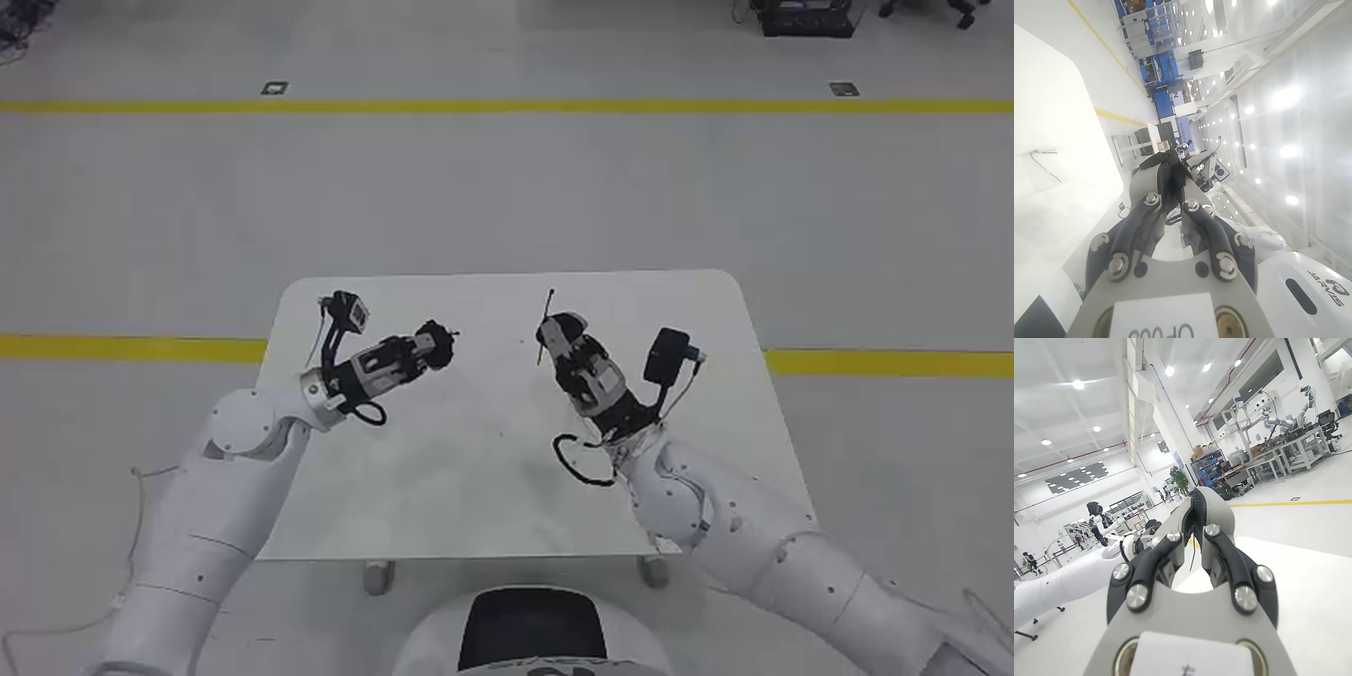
Depth ordering question: the surface at <1169, 493> in front of the surface at <1291, 538> relative to the camera? Return a boolean.
false
Depth ordering question: the surface at <1095, 432> in front of the surface at <1133, 362> relative to the camera? Return a boolean.
false
How far does the surface at <1317, 368> lie from the point of view of this shot?
I'd estimate 3.86m.
In the actual world, the surface at <1266, 355> is how far from the surface at <1291, 538>?
Estimated: 6.58m.
